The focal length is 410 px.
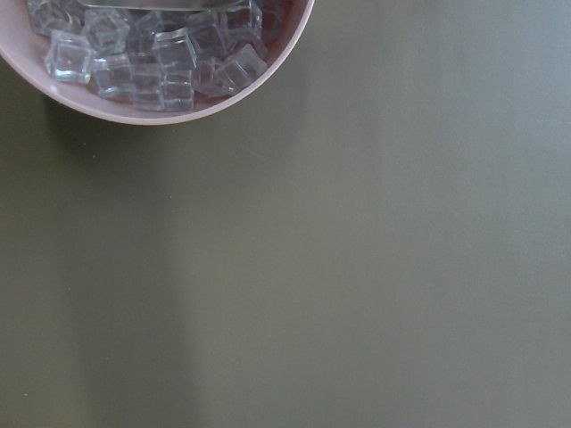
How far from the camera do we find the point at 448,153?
13.72 inches

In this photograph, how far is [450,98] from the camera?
34.5 cm

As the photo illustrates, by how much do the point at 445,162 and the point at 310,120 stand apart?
0.121 metres

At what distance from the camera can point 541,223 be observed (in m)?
0.361

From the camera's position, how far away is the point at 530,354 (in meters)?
0.370

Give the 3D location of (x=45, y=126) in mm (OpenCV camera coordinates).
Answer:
(-186, -67, 319)

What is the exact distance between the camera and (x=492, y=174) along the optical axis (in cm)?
35.3

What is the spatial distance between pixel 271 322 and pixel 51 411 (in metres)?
0.194

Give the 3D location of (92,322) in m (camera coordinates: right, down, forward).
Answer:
(-0.158, 0.089, 0.334)

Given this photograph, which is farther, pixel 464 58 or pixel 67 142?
pixel 464 58

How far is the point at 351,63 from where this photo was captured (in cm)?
33.5

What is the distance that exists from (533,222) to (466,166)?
0.261 feet

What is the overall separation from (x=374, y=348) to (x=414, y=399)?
0.061 metres

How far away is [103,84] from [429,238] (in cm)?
27.8

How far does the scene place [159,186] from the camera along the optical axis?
33.0cm

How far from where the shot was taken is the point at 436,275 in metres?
0.356

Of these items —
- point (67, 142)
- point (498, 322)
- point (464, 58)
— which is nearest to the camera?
point (67, 142)

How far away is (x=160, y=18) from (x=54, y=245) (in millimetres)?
193

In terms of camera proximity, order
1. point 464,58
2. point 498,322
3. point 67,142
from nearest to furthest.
point 67,142, point 464,58, point 498,322

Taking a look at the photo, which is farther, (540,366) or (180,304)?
(540,366)

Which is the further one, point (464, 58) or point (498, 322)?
point (498, 322)

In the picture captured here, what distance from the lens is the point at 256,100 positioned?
1.087 ft

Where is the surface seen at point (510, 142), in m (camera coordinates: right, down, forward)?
(0.192, -0.060, 0.352)
